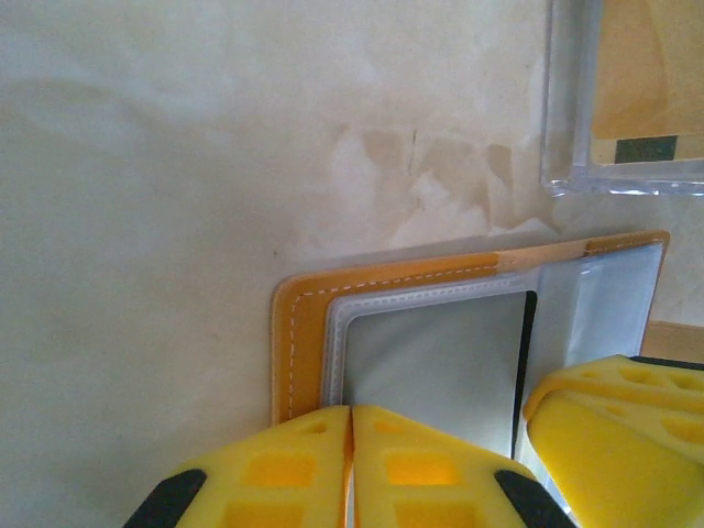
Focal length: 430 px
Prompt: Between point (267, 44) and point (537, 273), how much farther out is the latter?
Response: 0.052 meters.

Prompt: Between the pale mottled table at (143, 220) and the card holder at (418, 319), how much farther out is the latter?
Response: 0.034 meters.

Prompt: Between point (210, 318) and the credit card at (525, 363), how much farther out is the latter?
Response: 0.053 meters.

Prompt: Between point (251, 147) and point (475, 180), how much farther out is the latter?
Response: 0.032 meters.

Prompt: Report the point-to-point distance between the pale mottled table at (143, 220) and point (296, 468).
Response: 0.047 meters.

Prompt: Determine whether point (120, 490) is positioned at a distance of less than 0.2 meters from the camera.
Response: Yes.

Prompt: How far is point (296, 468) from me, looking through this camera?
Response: 0.072 meters.

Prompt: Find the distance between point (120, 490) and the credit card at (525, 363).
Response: 0.107 meters.

